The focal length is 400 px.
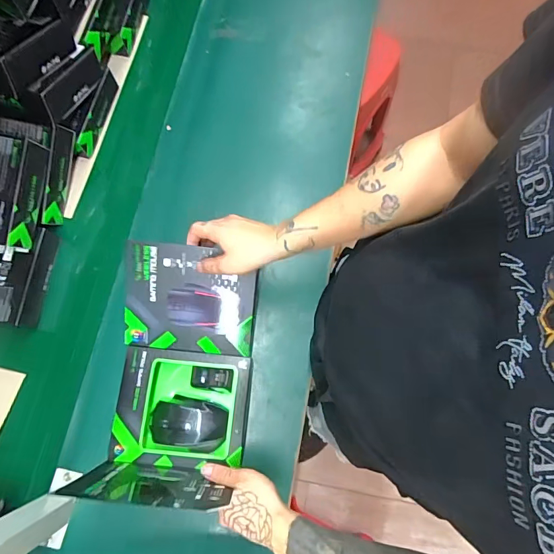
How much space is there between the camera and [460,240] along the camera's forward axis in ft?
0.951

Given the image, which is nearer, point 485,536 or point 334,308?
point 485,536

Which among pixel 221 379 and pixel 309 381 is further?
pixel 309 381

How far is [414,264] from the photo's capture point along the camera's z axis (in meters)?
0.348

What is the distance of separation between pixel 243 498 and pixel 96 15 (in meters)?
0.769

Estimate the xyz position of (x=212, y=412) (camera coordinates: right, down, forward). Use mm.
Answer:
(-94, 197, 578)

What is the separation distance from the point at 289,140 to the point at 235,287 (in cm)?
40.2

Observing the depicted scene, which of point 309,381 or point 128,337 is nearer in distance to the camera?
point 128,337

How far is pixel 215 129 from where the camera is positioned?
798 millimetres

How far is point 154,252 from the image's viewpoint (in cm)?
54.2

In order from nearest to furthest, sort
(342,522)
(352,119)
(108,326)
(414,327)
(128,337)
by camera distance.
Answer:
(414,327) → (128,337) → (108,326) → (352,119) → (342,522)

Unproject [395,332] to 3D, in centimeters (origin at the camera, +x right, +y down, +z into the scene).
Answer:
(10.6, 5.0, 35.7)

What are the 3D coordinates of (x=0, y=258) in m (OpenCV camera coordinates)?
(-0.421, -0.029, 0.606)

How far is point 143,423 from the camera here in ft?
1.846

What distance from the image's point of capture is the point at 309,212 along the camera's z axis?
0.470 m

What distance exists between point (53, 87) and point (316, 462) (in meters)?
1.178

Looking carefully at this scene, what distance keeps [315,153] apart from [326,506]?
1.041 m

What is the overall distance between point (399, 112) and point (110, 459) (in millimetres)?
1671

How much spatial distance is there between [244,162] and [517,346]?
71.4cm

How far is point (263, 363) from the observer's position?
632mm

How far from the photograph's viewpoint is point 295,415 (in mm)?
643

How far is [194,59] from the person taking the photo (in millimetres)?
747

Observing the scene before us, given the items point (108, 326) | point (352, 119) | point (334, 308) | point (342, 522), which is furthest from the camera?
point (342, 522)
